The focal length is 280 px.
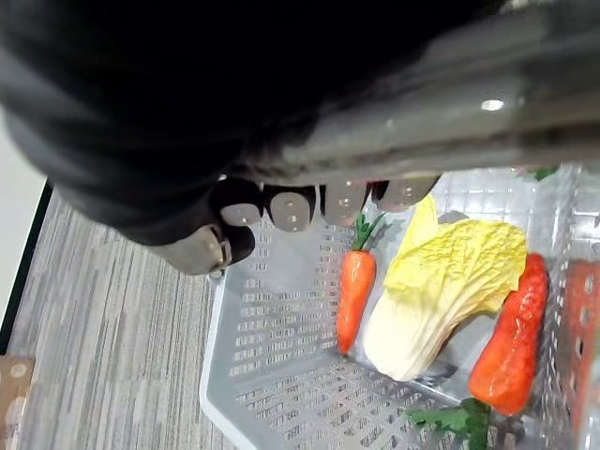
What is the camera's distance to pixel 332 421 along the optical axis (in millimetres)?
246

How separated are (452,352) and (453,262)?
10.2 centimetres

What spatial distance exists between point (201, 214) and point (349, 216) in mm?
50

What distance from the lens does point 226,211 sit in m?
0.095

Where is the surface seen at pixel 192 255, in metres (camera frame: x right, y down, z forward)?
(-0.033, 0.007, 0.095)

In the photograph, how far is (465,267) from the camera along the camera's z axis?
264mm

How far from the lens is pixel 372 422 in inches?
10.08

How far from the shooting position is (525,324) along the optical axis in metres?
0.250

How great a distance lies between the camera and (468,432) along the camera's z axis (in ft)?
0.792

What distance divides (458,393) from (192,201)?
33.5 centimetres

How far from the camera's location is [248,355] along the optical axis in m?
0.262

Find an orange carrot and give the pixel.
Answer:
(354,290)

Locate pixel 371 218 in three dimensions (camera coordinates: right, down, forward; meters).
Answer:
(0.106, -0.022, 0.379)

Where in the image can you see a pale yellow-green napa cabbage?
[441,290]

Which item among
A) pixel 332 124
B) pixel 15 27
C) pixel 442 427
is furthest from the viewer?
pixel 442 427

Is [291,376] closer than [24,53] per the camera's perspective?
No

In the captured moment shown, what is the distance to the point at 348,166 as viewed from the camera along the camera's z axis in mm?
63

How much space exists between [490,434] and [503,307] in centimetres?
11.1

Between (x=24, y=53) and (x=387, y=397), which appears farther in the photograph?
(x=387, y=397)
